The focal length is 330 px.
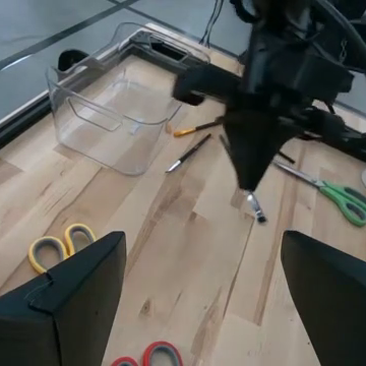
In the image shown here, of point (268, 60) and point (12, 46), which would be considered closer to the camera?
point (268, 60)

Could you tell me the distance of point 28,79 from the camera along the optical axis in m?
1.923

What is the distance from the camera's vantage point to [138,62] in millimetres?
689

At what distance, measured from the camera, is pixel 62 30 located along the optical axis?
2.393 m

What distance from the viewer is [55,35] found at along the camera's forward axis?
2.324 m

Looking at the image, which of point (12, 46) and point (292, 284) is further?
point (12, 46)

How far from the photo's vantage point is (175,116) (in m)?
0.598

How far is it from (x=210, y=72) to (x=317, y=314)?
243mm

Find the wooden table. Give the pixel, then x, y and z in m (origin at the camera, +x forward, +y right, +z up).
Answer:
[184,255], at (0.411, 0.002, -0.091)

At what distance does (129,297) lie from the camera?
0.357m

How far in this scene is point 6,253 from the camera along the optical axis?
351mm

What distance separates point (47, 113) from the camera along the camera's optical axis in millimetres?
511

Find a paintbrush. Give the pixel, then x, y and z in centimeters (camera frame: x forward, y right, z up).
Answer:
[255, 208], at (49.8, 10.9, -3.8)

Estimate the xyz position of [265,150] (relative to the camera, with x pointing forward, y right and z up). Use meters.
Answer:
(0.321, 0.079, 0.032)

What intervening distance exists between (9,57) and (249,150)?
86.04 inches

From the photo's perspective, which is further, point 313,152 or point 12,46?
point 12,46

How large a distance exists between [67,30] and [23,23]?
0.297 metres

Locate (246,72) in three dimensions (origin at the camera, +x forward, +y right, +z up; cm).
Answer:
(30.8, 5.9, 10.3)

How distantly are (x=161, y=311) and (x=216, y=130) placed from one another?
0.354 metres
